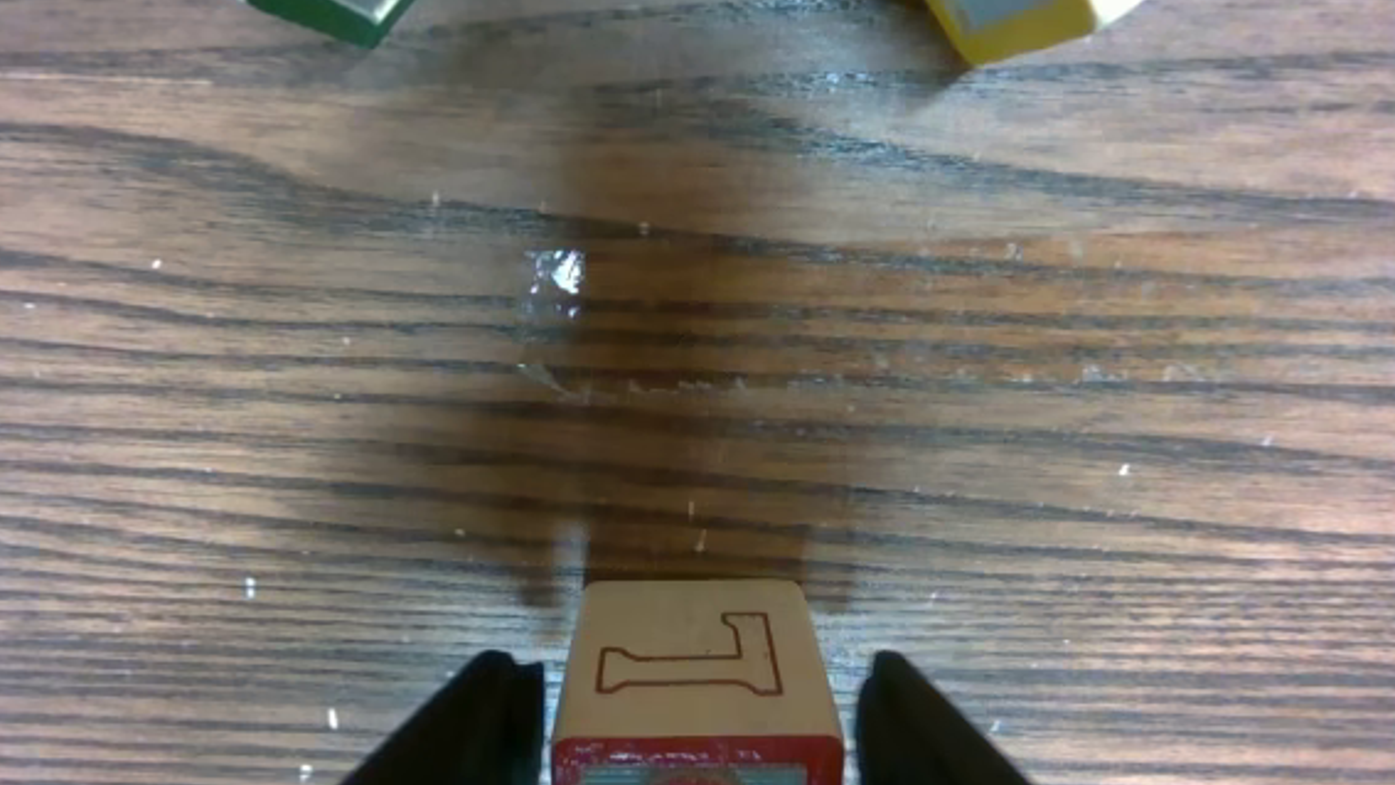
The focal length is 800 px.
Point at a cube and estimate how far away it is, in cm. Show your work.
Location: (699, 741)
Opposite edges: (557, 718), (837, 718)
Size in the image = 837 - 557 = 280 px
True size ≈ 2.8 cm
Depth = focal length × true size / size in the image = 800 × 2.8 / 280 = 8.0 cm
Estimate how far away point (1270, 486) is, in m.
0.10
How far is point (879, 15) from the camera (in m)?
0.09
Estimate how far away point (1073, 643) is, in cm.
10.9
